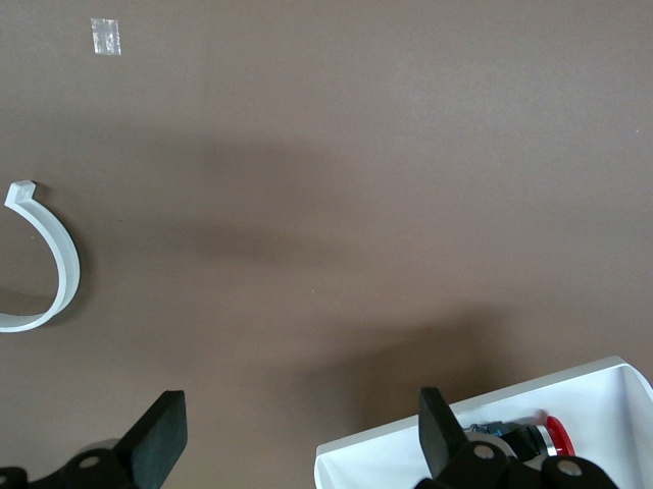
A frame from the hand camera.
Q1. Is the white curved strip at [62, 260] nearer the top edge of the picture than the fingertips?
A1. yes

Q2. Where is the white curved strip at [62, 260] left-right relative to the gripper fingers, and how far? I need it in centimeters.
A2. left by 26.6 cm

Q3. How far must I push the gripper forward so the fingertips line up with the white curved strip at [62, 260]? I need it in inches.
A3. roughly 9.6 in

